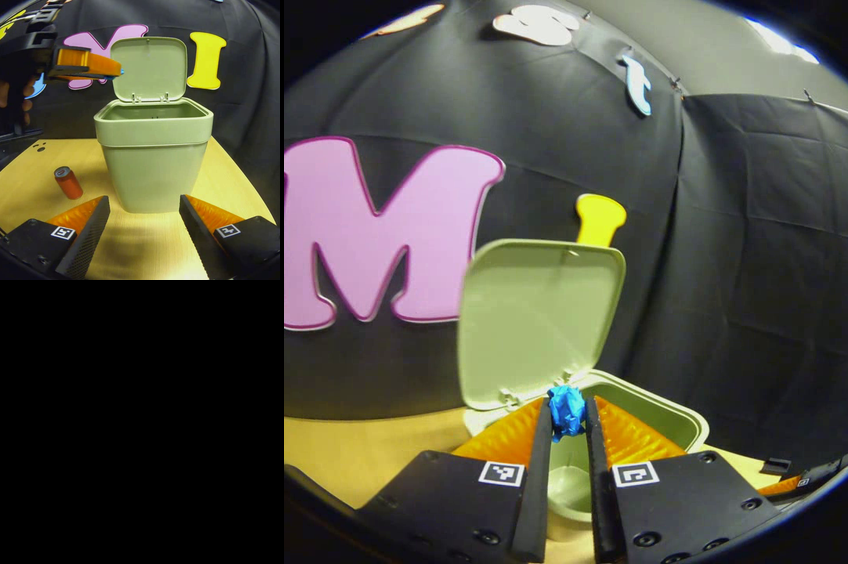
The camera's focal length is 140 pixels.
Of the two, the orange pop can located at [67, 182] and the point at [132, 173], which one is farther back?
the orange pop can located at [67, 182]
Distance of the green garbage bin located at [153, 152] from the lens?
around 20.6 centimetres
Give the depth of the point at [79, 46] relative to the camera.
around 40.8 centimetres
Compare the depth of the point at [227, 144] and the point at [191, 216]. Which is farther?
the point at [227, 144]
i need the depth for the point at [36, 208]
around 31.6 centimetres
